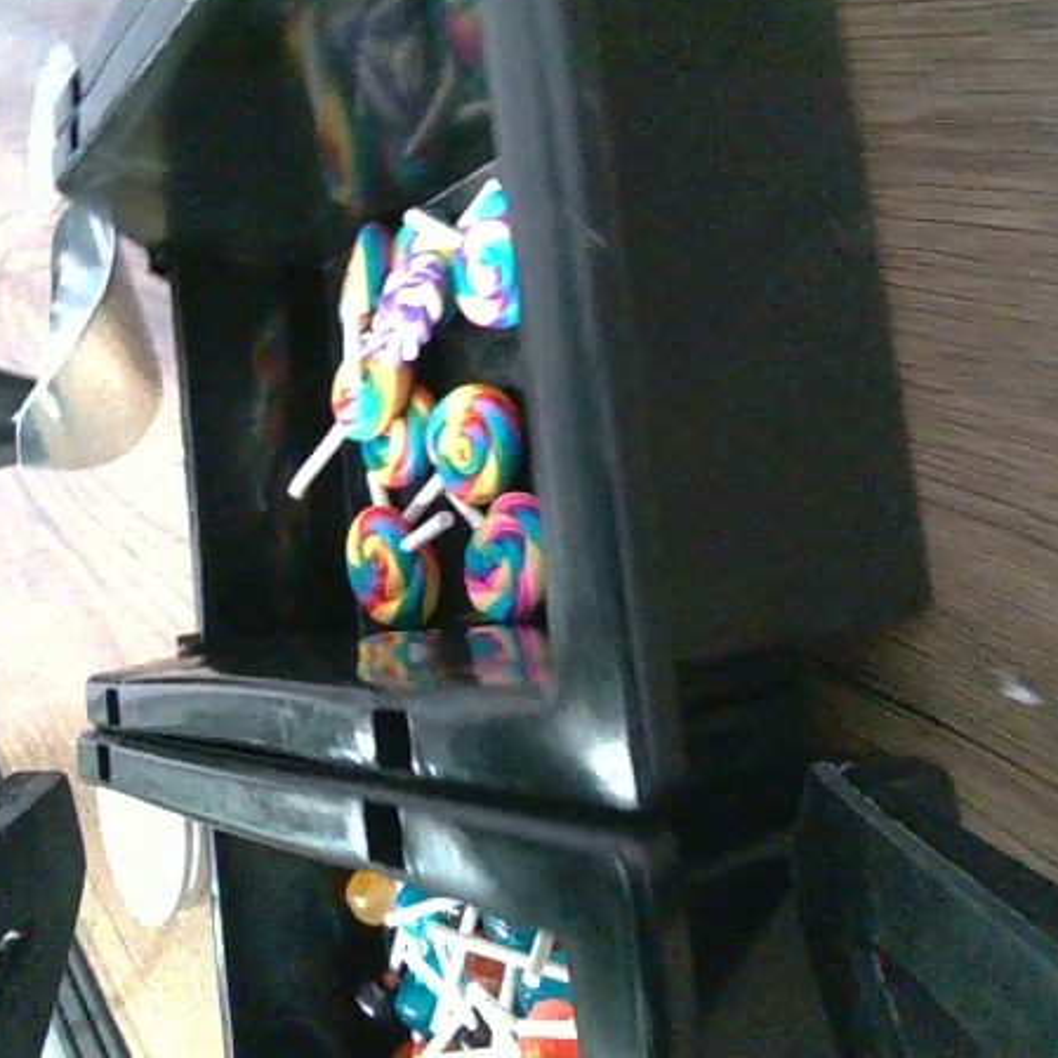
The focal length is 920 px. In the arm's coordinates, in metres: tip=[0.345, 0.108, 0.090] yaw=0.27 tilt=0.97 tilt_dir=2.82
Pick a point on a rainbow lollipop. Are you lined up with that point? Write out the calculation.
Rainbow lollipop: pixel (371, 387)
Spot straight below the gripper: (473, 815)
Gap right in the image: about -0.092 m
Gap up in the image: about 0.063 m
Image right, in the arm's axes = (cos(yaw), sin(yaw)) = (cos(0.27), sin(0.27)) = (0.964, 0.267)
Image up, in the arm's axes = (-sin(yaw), cos(yaw)) = (-0.267, 0.964)
Move = gap right * image right + gap up * image up = -0.092 * (0.964, 0.267) + 0.063 * (-0.267, 0.964) = (-0.106, 0.036) m
Target = tip + move = (0.345, 0.108) + (-0.106, 0.036) = (0.239, 0.144) m
Length of the move = sqrt((-0.106)^2 + 0.036^2) = 0.112 m
Lined up (within 0.02 m)? 0.112 >= 0.02, so no
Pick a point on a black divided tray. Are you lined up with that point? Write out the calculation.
Black divided tray: pixel (696, 364)
Spot straight below the gripper: (473, 815)
Gap right in the image: about 0.015 m
Gap up in the image: about 0.049 m
Image right, in the arm's axes = (cos(yaw), sin(yaw)) = (cos(0.27), sin(0.27)) = (0.964, 0.267)
Image up, in the arm's axes = (-sin(yaw), cos(yaw)) = (-0.267, 0.964)
Move = gap right * image right + gap up * image up = 0.015 * (0.964, 0.267) + 0.049 * (-0.267, 0.964) = (0.001, 0.051) m
Target = tip + move = (0.345, 0.108) + (0.001, 0.051) = (0.346, 0.159) m
Length of the move = sqrt(0.001^2 + 0.051^2) = 0.051 m
Lined up (within 0.02 m)? 0.051 >= 0.02, so no
